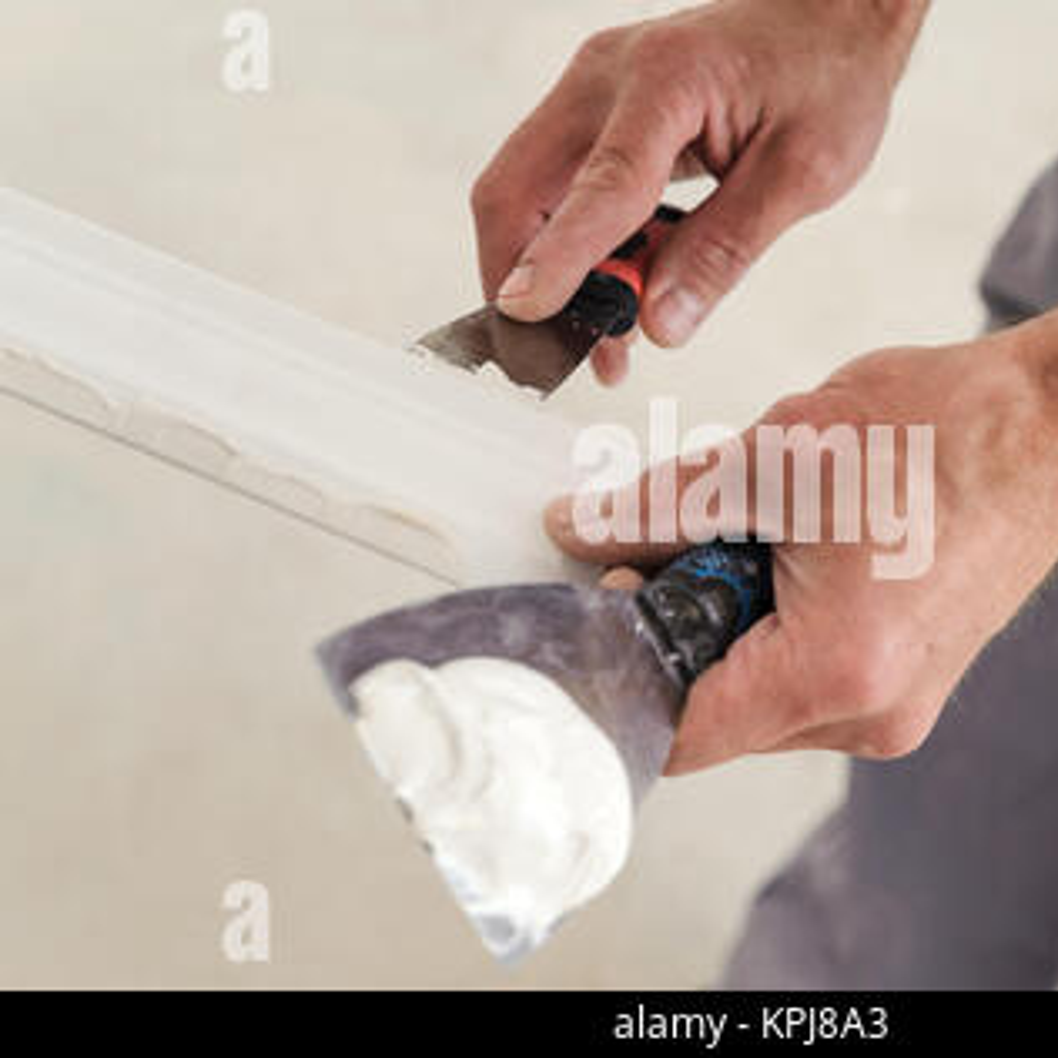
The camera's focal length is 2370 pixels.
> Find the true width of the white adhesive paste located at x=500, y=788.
About 1.9 inches, judging by the image.
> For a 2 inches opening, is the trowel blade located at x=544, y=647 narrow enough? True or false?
false
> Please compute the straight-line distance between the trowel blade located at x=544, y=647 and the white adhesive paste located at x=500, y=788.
Looks like 2.0 inches.
